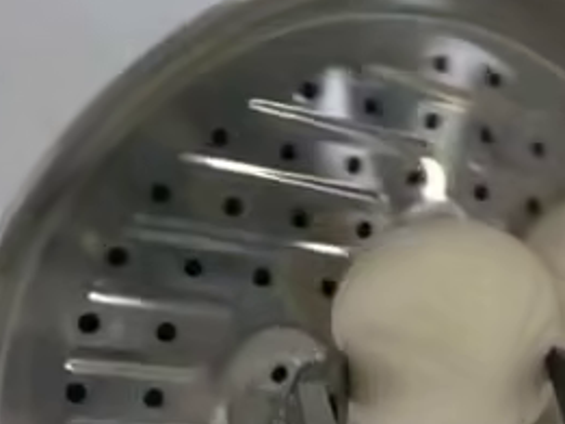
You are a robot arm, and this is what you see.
Query: Judge whether point 555,65 lies more than 60cm away from the camera. Reply YES or NO.
Result: NO
Query: what is distance of point 427,126 to the camera
Answer in a sentence.
Result: Measured from the camera, point 427,126 is 27.4cm away.
Query: Judge whether point 204,416 lies more than 20cm away from the camera. Reply YES or NO.
Result: YES
Query: how far is it point 150,180 to point 427,126
Answer in a sentence.
Result: A straight line from point 150,180 to point 427,126 would be 10.4cm long.
Query: Depth of point 137,371 from the viewer? Answer in a sentence.
Result: Point 137,371 is at a depth of 25.5cm.
Query: How far away does point 46,200 sit from the point where this was shot? Answer in a sentence.
Result: Seen from the camera, point 46,200 lies at a depth of 18.2cm.
